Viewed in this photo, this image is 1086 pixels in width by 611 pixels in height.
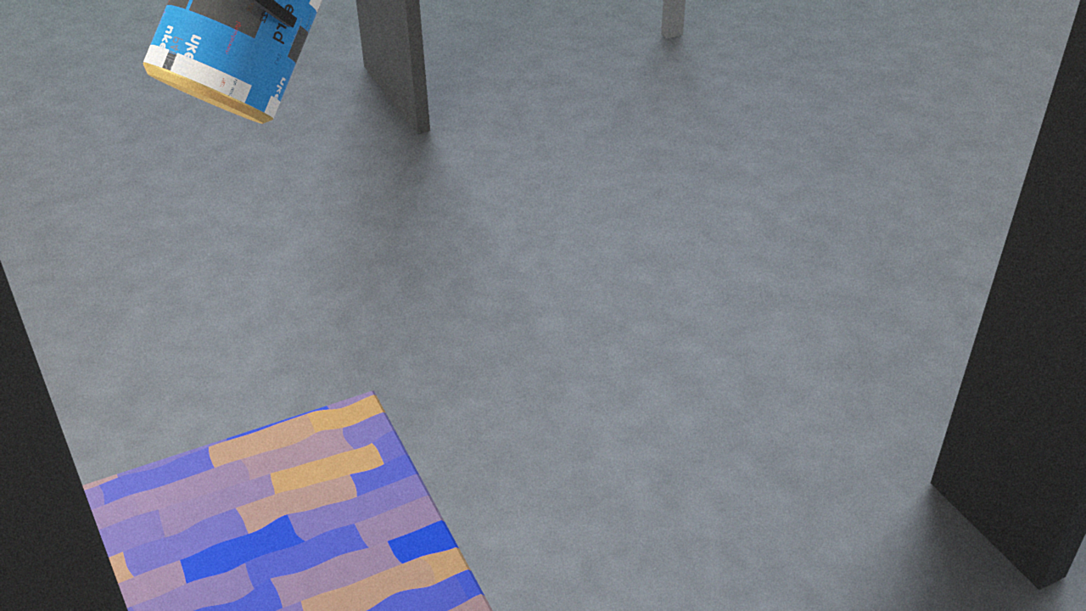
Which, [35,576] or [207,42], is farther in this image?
[207,42]

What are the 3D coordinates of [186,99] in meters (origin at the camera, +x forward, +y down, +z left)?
(2.912, -0.543, 0.941)

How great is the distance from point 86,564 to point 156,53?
0.322 metres

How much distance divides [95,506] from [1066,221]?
1.220m

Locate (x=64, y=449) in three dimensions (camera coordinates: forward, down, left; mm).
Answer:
(344, 45, 149)

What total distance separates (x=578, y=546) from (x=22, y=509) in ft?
4.855

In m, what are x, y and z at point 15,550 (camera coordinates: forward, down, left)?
(0.324, 0.072, 0.155)

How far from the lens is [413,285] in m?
2.280

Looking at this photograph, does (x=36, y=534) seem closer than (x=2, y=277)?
No

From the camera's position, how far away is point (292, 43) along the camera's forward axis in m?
0.603

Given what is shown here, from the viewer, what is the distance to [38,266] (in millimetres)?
2346

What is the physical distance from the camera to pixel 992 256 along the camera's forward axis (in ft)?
7.666

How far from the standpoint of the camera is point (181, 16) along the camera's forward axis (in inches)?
22.84

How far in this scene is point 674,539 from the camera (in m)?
1.760

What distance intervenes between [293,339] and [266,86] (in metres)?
1.599

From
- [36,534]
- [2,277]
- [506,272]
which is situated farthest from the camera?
[506,272]

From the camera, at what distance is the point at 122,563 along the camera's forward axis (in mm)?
679

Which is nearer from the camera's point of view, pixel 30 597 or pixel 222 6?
pixel 30 597

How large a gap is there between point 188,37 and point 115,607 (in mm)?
316

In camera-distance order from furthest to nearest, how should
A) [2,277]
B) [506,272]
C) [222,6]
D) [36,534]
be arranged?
1. [506,272]
2. [222,6]
3. [36,534]
4. [2,277]

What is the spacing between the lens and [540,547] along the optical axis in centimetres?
174.9

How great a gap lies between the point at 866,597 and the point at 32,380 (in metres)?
1.550

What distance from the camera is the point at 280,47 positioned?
595 mm
